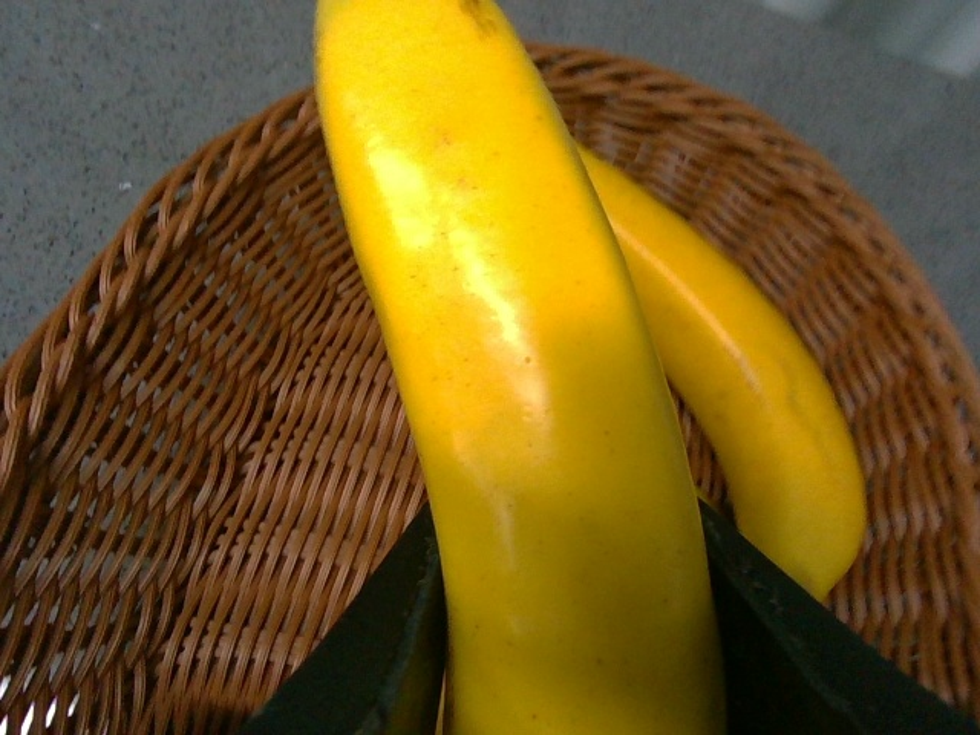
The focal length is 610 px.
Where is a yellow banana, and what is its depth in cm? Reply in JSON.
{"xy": [584, 631], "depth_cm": 7.0}
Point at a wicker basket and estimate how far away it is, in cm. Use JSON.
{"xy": [209, 467], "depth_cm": 18.7}
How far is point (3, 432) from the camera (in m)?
0.139
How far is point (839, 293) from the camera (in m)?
0.211
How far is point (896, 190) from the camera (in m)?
0.310
